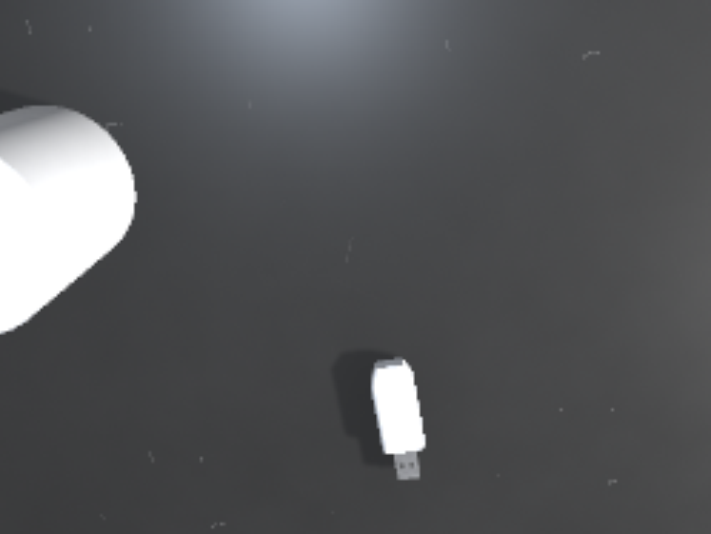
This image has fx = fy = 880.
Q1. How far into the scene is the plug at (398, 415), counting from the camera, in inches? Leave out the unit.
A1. 12.0

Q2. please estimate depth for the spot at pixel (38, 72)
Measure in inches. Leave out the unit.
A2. 11.4

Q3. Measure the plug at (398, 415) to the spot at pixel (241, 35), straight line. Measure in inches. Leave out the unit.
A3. 5.3

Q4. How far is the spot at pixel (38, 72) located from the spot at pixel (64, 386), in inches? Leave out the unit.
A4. 4.3

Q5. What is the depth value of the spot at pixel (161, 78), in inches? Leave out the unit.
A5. 11.3

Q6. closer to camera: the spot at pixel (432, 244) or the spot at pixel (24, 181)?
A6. spot at pixel (24, 181)

